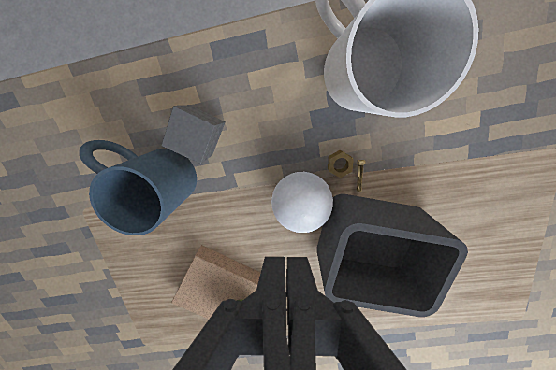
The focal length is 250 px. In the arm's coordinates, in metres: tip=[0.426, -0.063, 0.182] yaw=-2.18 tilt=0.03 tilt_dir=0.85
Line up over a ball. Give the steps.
Ball: pixel (301, 202)
Where the gripper would land: (287, 183)
Error right in the picture ≈ 0.015 m
Error up in the picture ≈ -0.013 m
Picture right, in the arm's axes = (cos(yaw), sin(yaw)) = (cos(-2.18), sin(-2.18)) = (-0.572, -0.820)
Picture up, in the arm's axes = (-sin(yaw), cos(yaw)) = (0.820, -0.572)
Move = error right × picture right + error up × picture up = 0.015 × (-0.572, -0.820) + (-0.013) × (0.820, -0.572) = (-0.019, -0.005) m
New position = tip + move = (0.426, -0.063) + (-0.019, -0.005) = (0.407, -0.068) m
Distance to move = √((-0.019)² + (-0.005)²) = 0.01965 m
Lined up before the move (within 0.02 m)? 0.01965 < 0.02, so yes
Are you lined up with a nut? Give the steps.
Nut: pixel (343, 170)
Where the gripper would land: (287, 183)
Error right in the picture ≈ 0.064 m
Error up in the picture ≈ 0.004 m
Picture right, in the arm's axes = (cos(yaw), sin(yaw)) = (cos(-2.18), sin(-2.18)) = (-0.572, -0.820)
Picture up, in the arm's axes = (-sin(yaw), cos(yaw)) = (0.820, -0.572)
Move = error right × picture right + error up × picture up = 0.064 × (-0.572, -0.820) + 0.004 × (0.820, -0.572) = (-0.033, -0.055) m
New position = tip + move = (0.426, -0.063) + (-0.033, -0.055) = (0.393, -0.118) m
Distance to move = √((-0.033)² + (-0.055)²) = 0.064 m
Lined up (within 0.02 m)? 0.064 ≥ 0.02, so no
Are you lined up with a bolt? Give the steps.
Bolt: pixel (359, 174)
Where the gripper would land: (287, 183)
Error right in the picture ≈ 0.084 m
Error up in the picture ≈ 0.000 m
Picture right, in the arm's axes = (cos(yaw), sin(yaw)) = (cos(-2.18), sin(-2.18)) = (-0.572, -0.820)
Picture up, in the arm's axes = (-sin(yaw), cos(yaw)) = (0.820, -0.572)
Move = error right × picture right + error up × picture up = 0.084 × (-0.572, -0.820) + 0.000 × (0.820, -0.572) = (-0.048, -0.069) m
New position = tip + move = (0.426, -0.063) + (-0.048, -0.069) = (0.378, -0.132) m
Distance to move = √((-0.048)² + (-0.069)²) = 0.084 m
Lined up (within 0.02 m)? 0.084 ≥ 0.02, so no
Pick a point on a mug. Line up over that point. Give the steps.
Mug: pixel (399, 43)
Where the gripper would land: (287, 183)
Error right in the picture ≈ 0.105 m
Error up in the picture ≈ 0.131 m
Picture right, in the arm's axes = (cos(yaw), sin(yaw)) = (cos(-2.18), sin(-2.18)) = (-0.572, -0.820)
Picture up, in the arm's axes = (-sin(yaw), cos(yaw)) = (0.820, -0.572)
Move = error right × picture right + error up × picture up = 0.105 × (-0.572, -0.820) + 0.131 × (0.820, -0.572) = (0.047, -0.161) m
New position = tip + move = (0.426, -0.063) + (0.047, -0.161) = (0.473, -0.224) m
Distance to move = √(0.047² + (-0.161)²) = 0.168 m
Lined up before the move (within 0.02 m)? 0.168 ≥ 0.02, so no
